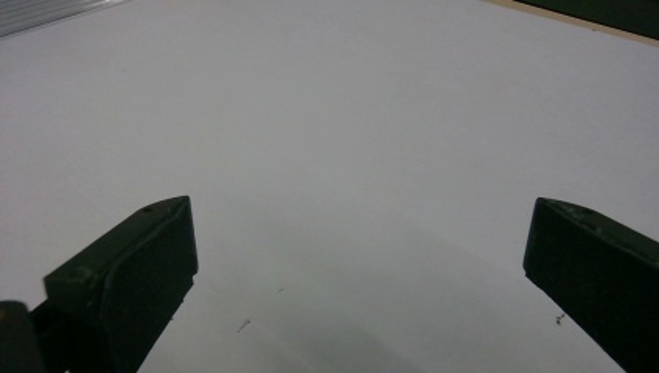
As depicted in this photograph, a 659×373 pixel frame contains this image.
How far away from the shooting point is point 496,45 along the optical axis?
0.957 feet

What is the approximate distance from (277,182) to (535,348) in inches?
5.41

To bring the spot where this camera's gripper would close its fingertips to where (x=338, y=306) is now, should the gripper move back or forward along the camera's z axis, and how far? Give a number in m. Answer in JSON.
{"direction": "forward", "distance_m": 0.028}

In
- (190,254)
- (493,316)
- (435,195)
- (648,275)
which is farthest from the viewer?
(435,195)

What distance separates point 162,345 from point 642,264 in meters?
0.144

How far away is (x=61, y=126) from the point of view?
0.198 m

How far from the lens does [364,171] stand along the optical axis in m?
0.190

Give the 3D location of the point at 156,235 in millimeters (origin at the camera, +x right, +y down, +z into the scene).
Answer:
(-36, 10, 70)

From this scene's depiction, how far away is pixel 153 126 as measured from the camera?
0.665ft

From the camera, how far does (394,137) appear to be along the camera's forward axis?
20.9cm

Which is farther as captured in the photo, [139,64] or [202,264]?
[139,64]

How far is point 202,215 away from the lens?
16.5 centimetres

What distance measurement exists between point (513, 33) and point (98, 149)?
0.345 m

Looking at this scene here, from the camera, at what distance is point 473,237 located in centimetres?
16.6

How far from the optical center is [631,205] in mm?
185

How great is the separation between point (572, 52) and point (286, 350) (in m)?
0.333

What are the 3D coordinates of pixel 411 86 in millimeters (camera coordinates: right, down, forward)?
(61, -74, 247)

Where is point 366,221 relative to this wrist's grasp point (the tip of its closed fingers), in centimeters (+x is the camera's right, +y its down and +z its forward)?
(1.0, 0.9, 5.6)

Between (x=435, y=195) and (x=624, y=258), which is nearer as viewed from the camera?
(x=624, y=258)

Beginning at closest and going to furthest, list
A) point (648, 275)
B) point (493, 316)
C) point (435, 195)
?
point (648, 275), point (493, 316), point (435, 195)

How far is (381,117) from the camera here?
22.1 cm

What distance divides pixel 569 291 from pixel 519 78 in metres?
0.234

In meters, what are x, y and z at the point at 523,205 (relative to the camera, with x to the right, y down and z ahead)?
(0.105, 0.010, 0.180)

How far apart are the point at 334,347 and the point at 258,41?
0.785 ft

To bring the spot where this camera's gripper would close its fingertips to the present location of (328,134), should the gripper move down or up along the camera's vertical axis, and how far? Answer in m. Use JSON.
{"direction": "up", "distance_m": 0.041}

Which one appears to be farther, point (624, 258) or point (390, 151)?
point (390, 151)

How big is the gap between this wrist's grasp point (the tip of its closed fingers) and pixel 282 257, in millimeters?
56
